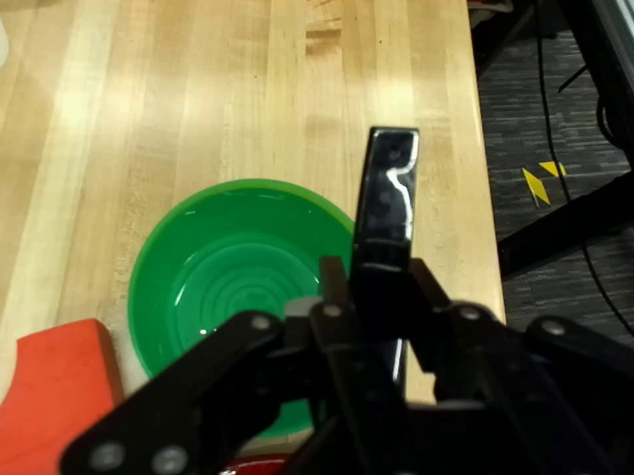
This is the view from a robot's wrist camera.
Operator: Estimate depth: the empty green bowl @ (241, 257).
Robot: 27.1 cm
Operator: What's the camera depth reading for pixel (44, 99)?
Robot: 29.6 cm
Operator: Who's farther from the camera here, pixel (4, 265) or pixel (531, 83)?
Robot: pixel (531, 83)
Operator: Judging from the image, how far is the empty green bowl @ (241, 257) from pixel (75, 275)?
Robot: 9.3 cm
Operator: Is pixel (273, 285) or is pixel (144, 26) the farther one from the camera?
Robot: pixel (144, 26)
